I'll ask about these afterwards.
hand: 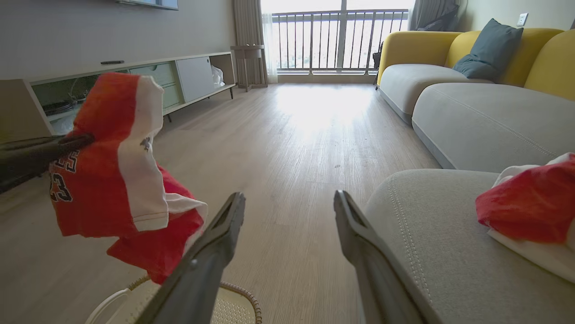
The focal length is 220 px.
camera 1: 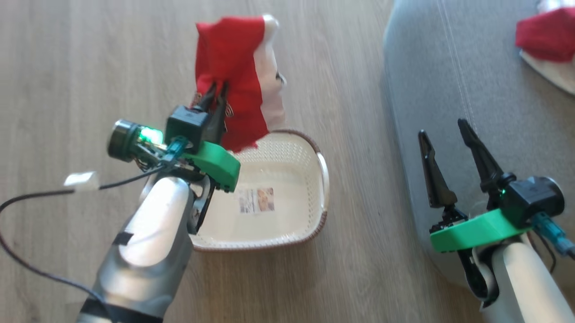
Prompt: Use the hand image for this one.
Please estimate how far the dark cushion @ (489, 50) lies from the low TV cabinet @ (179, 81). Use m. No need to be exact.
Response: 2.1 m.

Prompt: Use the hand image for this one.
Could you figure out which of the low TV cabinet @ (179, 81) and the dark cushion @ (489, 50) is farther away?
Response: The low TV cabinet.

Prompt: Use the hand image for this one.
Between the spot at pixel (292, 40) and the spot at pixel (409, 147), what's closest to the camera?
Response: The spot at pixel (409, 147).

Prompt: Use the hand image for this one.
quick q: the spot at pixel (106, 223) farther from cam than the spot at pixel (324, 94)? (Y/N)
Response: N.

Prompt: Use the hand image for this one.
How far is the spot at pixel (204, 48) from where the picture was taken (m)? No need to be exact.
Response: 2.4 m.

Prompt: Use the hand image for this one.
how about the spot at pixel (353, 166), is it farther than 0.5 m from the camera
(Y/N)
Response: Y.

